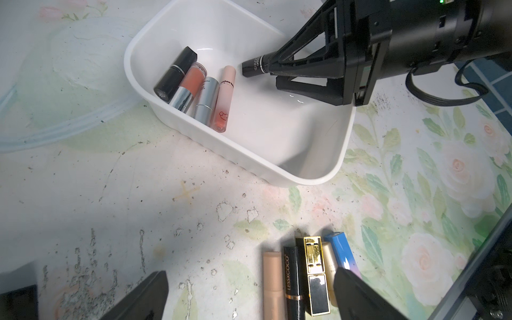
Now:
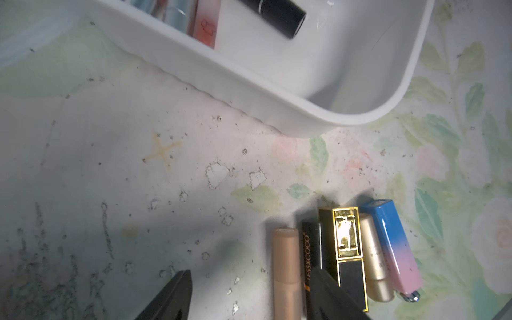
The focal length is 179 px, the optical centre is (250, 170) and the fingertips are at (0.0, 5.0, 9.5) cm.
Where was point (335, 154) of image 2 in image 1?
[305, 199]
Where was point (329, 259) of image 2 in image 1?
[302, 273]
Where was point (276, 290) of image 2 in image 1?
[265, 298]
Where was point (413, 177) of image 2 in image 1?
[360, 216]
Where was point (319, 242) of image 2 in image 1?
[295, 261]
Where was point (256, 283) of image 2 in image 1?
[251, 294]
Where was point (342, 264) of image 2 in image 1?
[310, 277]
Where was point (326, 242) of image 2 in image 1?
[300, 261]
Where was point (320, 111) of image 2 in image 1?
[291, 176]
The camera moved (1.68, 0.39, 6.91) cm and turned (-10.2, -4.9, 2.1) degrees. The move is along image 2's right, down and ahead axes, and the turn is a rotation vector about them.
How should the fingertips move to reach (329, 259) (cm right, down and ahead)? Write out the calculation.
Match in image 1: (302, 273)
Lens distortion: small, but non-square pixels can throw off triangulation
Depth by eye ~ 14.1 cm
Right of the camera ~ 6.2 cm
Down from the camera ~ 6.5 cm
Offset = (right, down, depth) - fingertips = (6.2, 6.5, 14.1) - (0.0, 5.0, 9.5) = (6.2, 1.5, 4.6) cm
Between the fingers? no
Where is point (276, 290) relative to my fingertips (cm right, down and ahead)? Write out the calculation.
Match in image 1: (265, 298)
Lens distortion: small, but non-square pixels can throw off triangulation
Depth by eye ~ 14.1 cm
Right of the camera ~ 2.1 cm
Down from the camera ~ 8.8 cm
Offset = (right, down, depth) - fingertips = (2.1, 8.8, 14.1) - (0.0, 5.0, 9.5) = (2.1, 3.8, 4.6) cm
Between the fingers? no
